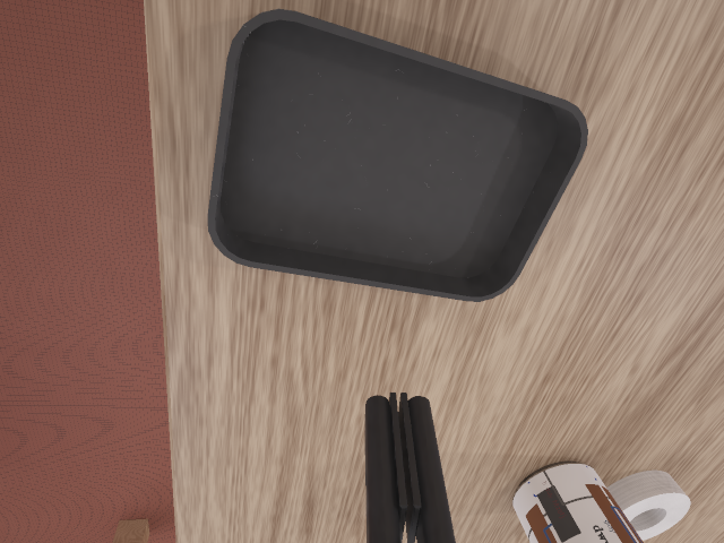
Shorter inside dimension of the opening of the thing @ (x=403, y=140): 8.4 cm
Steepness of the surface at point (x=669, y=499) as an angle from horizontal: 0°
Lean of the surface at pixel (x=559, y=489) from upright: 0°
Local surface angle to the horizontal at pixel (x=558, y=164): 90°
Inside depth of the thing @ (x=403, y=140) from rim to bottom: 1.6 cm
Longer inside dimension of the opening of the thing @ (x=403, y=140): 12.8 cm
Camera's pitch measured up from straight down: 33°
